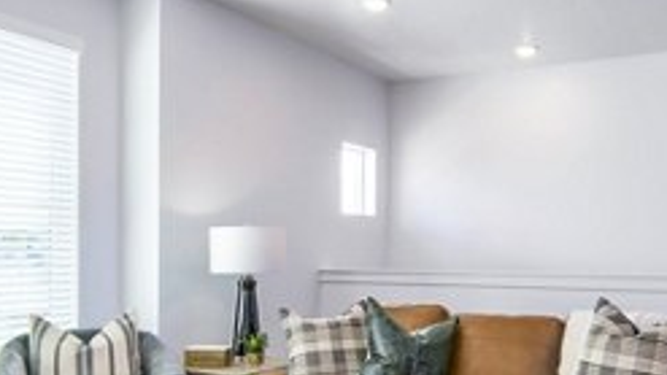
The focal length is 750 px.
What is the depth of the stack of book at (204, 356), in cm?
385.5
